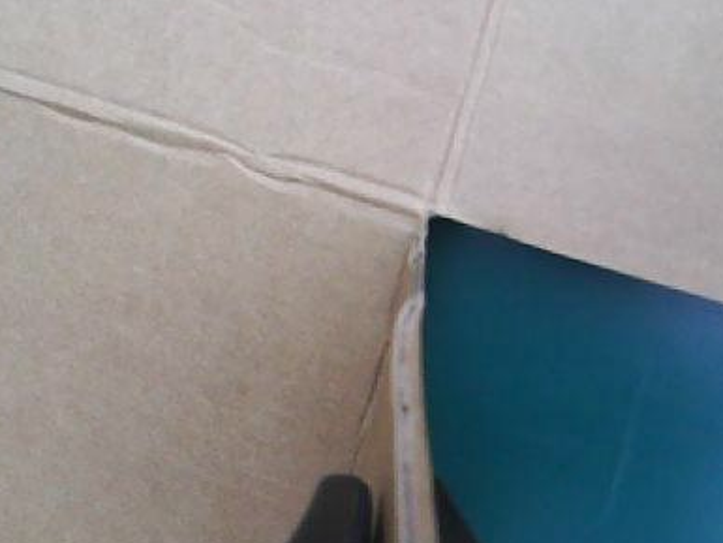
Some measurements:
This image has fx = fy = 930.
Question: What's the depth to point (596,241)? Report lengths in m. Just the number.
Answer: 0.155

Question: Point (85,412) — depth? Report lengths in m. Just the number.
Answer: 0.182

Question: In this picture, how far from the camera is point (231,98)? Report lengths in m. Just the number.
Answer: 0.167

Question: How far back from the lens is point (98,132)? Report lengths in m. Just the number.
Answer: 0.174

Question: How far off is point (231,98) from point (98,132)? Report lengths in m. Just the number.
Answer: 0.027

